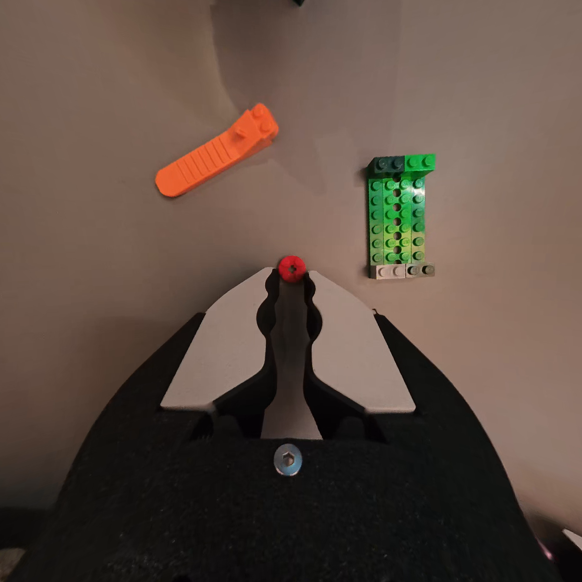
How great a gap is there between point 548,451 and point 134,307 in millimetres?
280

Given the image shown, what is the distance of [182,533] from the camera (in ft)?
0.132

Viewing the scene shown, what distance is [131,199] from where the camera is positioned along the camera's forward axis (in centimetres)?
14.2

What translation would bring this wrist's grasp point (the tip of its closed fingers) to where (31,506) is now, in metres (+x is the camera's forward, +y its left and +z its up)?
(0.019, 0.172, -0.153)

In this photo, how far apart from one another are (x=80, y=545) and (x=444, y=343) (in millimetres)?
172

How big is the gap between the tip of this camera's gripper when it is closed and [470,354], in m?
0.123

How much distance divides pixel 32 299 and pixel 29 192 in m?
0.063

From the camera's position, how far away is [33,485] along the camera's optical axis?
160 millimetres

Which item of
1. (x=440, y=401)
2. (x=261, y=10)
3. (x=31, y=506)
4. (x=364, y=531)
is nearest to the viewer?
(x=364, y=531)

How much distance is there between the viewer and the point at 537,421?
6.19 inches

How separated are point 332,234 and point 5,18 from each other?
0.211 meters

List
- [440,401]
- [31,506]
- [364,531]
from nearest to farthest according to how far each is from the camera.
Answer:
[364,531] → [440,401] → [31,506]

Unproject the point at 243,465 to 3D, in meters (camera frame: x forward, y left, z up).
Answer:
(0.048, 0.009, -0.035)

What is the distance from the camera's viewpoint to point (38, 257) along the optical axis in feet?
0.476

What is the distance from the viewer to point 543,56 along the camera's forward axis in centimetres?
13.4

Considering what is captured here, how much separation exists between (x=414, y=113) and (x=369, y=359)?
143 mm

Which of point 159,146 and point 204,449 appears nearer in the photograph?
point 204,449

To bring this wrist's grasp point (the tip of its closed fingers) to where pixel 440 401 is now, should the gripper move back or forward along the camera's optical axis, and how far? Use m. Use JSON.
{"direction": "back", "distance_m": 0.079}

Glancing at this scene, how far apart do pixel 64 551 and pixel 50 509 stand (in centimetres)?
20.2

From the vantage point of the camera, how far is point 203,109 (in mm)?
137

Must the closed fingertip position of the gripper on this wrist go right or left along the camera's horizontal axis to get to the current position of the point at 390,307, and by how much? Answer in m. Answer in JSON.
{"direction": "right", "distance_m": 0.061}

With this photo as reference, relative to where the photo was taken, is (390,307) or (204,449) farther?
(390,307)

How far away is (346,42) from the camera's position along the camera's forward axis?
133mm

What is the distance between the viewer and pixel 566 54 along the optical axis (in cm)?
13.4

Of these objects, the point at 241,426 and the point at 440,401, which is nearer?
the point at 440,401

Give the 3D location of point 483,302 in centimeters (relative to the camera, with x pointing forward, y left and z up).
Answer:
(14.9, -11.8, -0.7)

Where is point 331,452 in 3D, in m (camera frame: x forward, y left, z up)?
(0.050, -0.008, -0.033)
